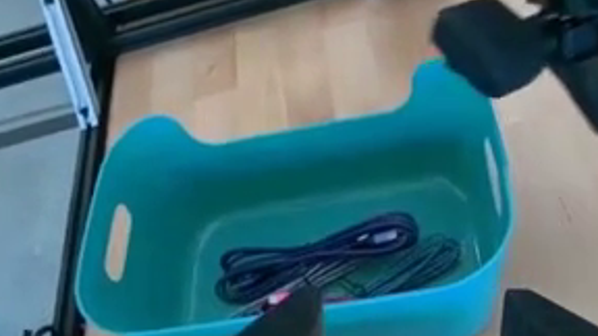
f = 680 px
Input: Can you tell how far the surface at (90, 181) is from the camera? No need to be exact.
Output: 27 inches.
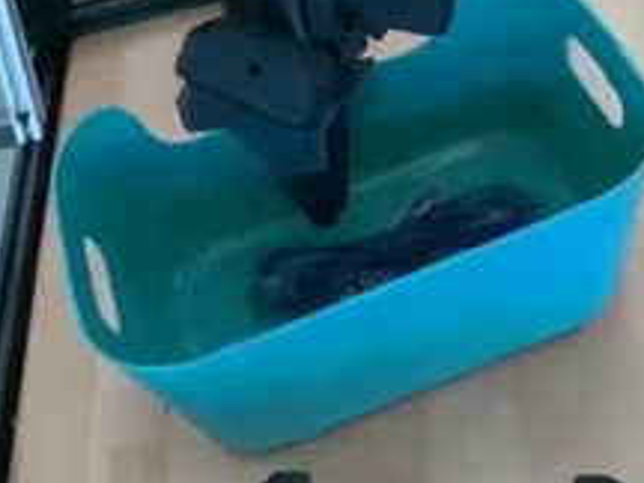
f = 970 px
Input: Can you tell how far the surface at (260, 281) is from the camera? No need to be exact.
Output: 23 inches.
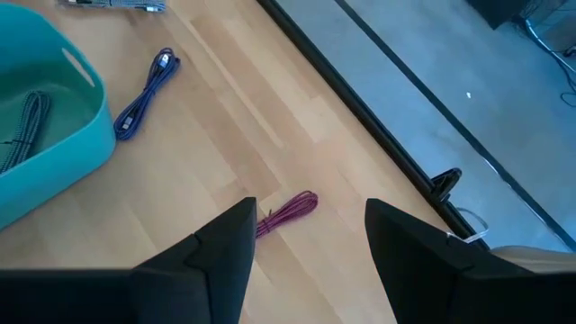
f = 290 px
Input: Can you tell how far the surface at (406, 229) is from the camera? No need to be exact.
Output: 3 inches.
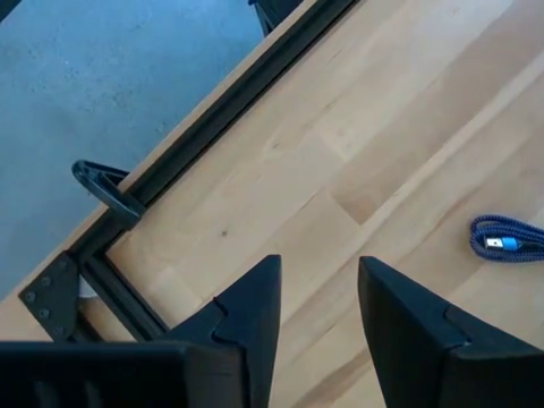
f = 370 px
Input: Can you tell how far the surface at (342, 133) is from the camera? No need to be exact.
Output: 13 inches.
